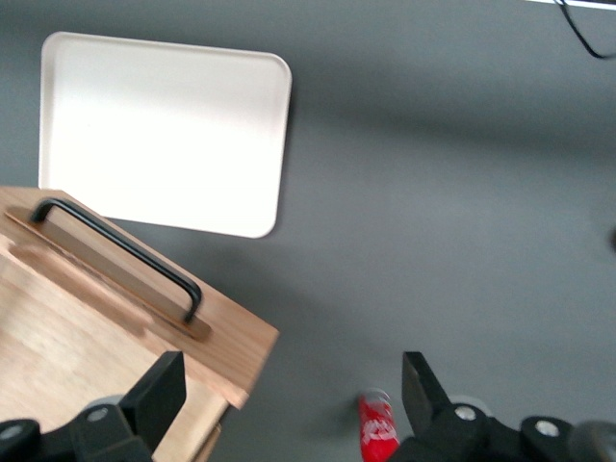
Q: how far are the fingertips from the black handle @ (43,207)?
Looks like 284 mm.
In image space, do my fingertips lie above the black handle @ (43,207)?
No.
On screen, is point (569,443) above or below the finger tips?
Point (569,443) appears below the finger tips in the picture.
